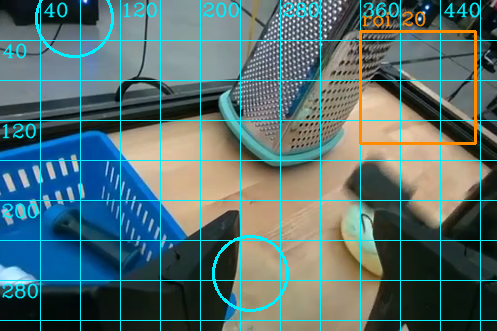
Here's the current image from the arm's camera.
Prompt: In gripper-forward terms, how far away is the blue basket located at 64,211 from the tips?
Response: Approx. 0.080 m.

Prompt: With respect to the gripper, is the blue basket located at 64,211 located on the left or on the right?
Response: Left!

